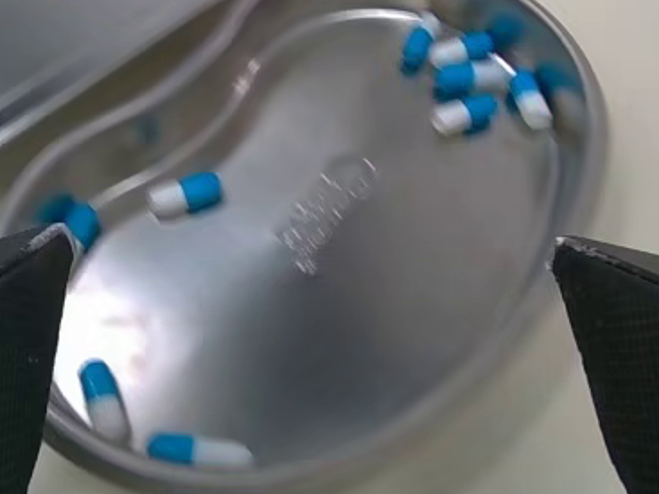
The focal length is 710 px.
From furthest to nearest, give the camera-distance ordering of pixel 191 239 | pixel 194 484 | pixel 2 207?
pixel 191 239, pixel 2 207, pixel 194 484

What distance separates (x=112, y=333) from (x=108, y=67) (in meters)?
0.072

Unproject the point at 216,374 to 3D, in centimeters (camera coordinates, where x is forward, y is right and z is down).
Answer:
(16.5, -2.7, 3.0)

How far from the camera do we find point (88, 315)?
0.561 ft

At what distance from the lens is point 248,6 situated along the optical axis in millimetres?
200

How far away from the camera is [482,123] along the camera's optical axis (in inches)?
8.14

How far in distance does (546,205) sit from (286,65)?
0.292ft

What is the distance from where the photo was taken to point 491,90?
0.215 m

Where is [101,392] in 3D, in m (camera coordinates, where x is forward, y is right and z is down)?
(0.154, -0.051, 0.033)

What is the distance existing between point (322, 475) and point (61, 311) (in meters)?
0.063

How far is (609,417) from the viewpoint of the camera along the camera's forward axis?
93 millimetres

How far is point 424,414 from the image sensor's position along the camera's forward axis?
139 millimetres

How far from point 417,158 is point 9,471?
0.150 m

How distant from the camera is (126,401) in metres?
0.160

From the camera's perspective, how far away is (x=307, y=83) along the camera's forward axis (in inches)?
8.49

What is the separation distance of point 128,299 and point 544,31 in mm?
138

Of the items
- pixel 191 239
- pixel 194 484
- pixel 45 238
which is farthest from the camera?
pixel 191 239

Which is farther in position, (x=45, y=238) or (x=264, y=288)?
(x=264, y=288)

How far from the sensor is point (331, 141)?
8.07 inches

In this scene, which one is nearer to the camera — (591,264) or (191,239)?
(591,264)

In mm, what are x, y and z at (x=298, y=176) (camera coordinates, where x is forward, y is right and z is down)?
(198, -9, -20)

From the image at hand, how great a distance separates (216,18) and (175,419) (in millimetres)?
120
